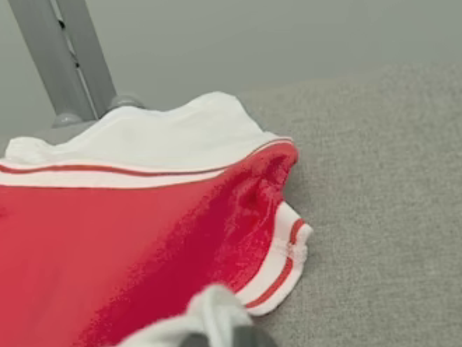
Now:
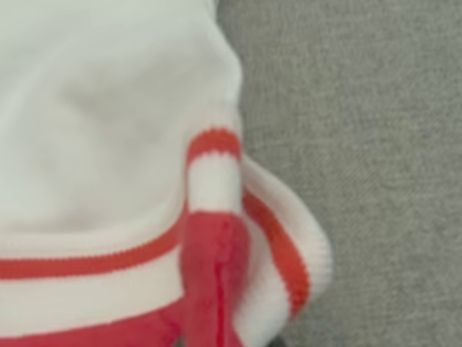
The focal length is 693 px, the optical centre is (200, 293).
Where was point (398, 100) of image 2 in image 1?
[427, 346]
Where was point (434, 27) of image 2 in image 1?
[458, 289]
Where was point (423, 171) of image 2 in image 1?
out of view
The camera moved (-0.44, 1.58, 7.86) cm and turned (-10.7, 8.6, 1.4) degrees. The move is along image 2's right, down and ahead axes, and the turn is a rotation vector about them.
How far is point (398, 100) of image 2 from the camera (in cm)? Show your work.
In image 1: (427, 346)
Lens distortion: small
Corrected for the turn = (427, 346) rotated by (10.7, -8.6, -1.4) degrees = (316, 212)
Disparity in y = 212 - 100 = 112 px
Pixels from centre = 212 - 293 = -81 px
Depth = (focal length · move down - pixels from centre · move ahead) / disparity = (693 · 1.58 - (-81) · 7.86) / 112 = (1094.94 - (-636.66)) / 112 = 1731.6 / 112 = 15.5 cm
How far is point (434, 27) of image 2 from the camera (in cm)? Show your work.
In image 1: (458, 289)
Lens distortion: small
Corrected for the turn = (458, 289) rotated by (10.7, -8.6, -1.4) degrees = (347, 156)
Disparity in y = 156 - 27 = 129 px
Pixels from centre = 156 - 293 = -137 px
Depth = (focal length · move down - pixels from centre · move ahead) / disparity = (693 · 1.58 - (-137) · 7.86) / 129 = (1094.94 - (-1076.82)) / 129 = 2171.76 / 129 = 16.8 cm
